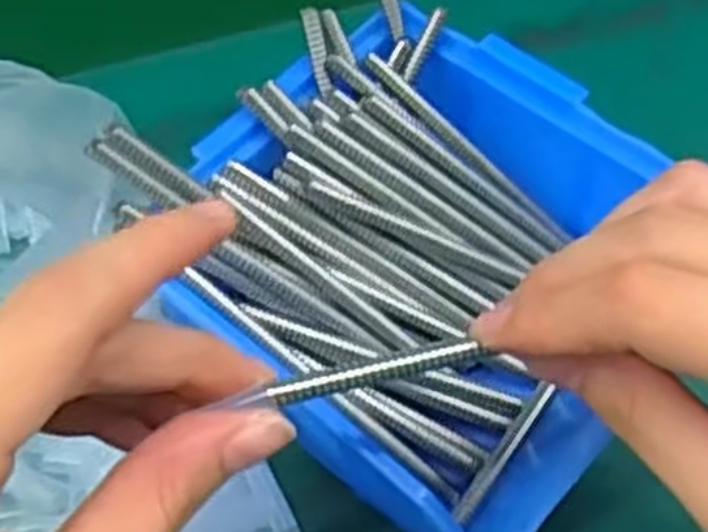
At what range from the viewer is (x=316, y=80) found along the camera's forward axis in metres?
0.32

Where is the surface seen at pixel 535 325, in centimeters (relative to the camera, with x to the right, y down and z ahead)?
(3.7, 1.2, 21.2)

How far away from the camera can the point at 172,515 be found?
20.8cm

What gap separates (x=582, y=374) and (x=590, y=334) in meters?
0.03

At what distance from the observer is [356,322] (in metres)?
0.31

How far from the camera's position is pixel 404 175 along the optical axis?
317mm

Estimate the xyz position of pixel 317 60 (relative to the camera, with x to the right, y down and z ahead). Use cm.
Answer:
(-1.1, -6.2, 31.5)

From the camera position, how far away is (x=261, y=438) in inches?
8.46

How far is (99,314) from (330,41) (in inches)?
6.15

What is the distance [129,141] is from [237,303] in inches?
2.05

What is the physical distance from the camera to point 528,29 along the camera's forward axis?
1.362 feet

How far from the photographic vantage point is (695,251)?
0.20 meters

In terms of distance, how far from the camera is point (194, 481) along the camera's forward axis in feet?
0.69

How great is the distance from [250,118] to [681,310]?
6.29 inches

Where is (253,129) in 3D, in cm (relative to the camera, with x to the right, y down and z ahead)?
(-2.9, -4.0, 31.1)

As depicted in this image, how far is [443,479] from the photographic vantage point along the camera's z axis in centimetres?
30.7
